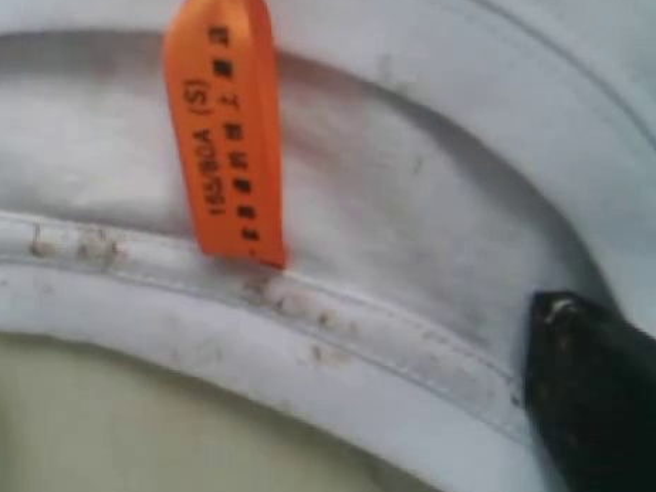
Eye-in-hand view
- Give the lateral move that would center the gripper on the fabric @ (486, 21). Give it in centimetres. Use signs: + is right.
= 3.3
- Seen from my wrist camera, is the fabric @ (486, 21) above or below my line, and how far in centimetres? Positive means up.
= 5.6
